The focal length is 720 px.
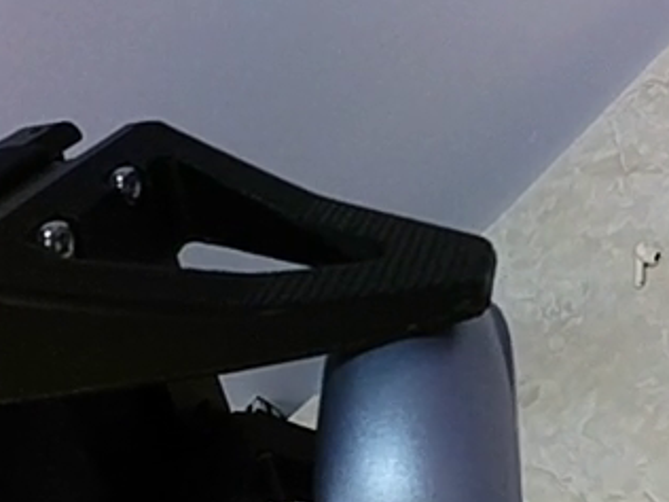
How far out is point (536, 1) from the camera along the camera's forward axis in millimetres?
593

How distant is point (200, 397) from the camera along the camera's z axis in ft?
0.542

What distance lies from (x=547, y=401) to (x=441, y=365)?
0.416 metres

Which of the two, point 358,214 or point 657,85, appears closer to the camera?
point 358,214

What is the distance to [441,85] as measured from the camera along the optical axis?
614 millimetres

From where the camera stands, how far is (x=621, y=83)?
25.71 inches

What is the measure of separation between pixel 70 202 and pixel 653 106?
0.553 m

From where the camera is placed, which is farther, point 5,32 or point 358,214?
point 5,32

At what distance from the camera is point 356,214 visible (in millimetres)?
114

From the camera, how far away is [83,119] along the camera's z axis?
1.840ft

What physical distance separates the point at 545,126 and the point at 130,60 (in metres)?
0.380

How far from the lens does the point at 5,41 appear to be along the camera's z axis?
0.516m

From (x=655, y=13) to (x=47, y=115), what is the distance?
561 millimetres

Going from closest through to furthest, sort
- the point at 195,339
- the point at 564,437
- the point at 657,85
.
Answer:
the point at 195,339, the point at 564,437, the point at 657,85

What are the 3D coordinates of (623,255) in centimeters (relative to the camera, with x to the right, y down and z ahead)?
(21.0, 0.5, 49.9)

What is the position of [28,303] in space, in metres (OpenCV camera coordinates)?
(-0.041, 0.008, 0.091)

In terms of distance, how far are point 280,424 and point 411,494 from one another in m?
0.087

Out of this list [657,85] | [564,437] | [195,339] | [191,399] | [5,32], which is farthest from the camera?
[657,85]

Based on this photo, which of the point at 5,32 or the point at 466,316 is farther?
the point at 5,32

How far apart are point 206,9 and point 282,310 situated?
1.631ft

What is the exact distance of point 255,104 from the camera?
1.929 ft

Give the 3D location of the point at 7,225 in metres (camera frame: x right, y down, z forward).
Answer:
(-0.049, -0.003, 0.101)

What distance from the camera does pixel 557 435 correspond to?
1.496 ft
